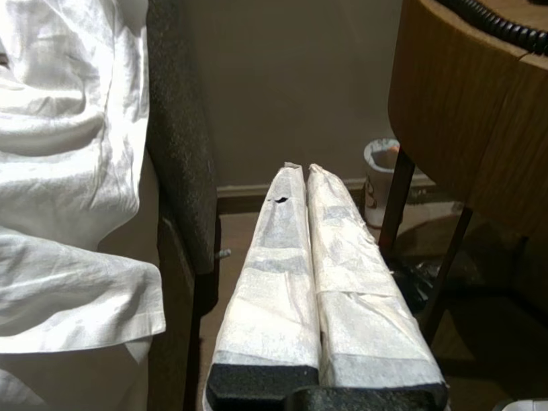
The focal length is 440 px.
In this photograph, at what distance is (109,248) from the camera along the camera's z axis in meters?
0.377

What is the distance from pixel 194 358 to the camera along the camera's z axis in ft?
2.632

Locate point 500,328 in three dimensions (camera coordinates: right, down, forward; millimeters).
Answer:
(427, 231, 826)

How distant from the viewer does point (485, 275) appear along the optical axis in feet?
2.911

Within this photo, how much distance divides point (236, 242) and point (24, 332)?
76.6cm

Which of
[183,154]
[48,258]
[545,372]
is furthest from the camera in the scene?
[545,372]

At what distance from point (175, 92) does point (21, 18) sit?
0.875ft

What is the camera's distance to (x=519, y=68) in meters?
0.324

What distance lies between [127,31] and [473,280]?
791 mm

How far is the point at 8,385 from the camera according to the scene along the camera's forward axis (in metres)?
0.249

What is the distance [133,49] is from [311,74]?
460mm

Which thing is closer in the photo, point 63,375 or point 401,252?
point 63,375

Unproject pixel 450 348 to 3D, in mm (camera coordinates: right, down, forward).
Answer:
(327, 263, 809)

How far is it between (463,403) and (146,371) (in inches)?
22.64

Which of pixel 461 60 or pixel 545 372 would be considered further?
pixel 545 372

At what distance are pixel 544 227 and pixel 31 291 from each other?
1.337ft

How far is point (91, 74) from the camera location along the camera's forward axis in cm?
38.6

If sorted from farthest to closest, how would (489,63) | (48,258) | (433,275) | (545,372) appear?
(433,275) → (545,372) → (489,63) → (48,258)

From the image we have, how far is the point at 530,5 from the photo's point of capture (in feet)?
1.252

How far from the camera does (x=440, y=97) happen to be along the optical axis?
40.7 centimetres

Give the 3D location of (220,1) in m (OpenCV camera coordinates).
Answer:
(-0.084, -0.323, 0.680)

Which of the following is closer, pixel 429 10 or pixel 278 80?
pixel 429 10

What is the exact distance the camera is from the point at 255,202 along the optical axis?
1.042 metres
